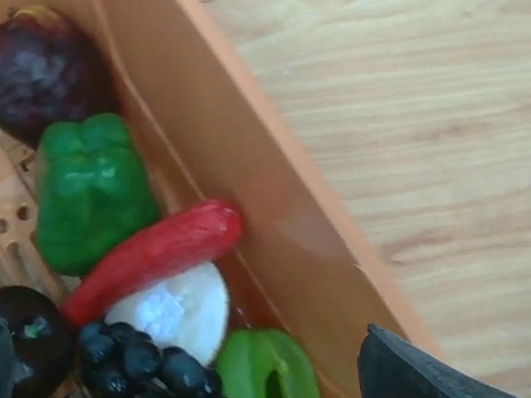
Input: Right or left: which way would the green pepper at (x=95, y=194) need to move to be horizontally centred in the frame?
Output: right
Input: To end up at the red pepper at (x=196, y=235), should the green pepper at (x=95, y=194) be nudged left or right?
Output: right
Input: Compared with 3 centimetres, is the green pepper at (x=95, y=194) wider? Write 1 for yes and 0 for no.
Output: 1
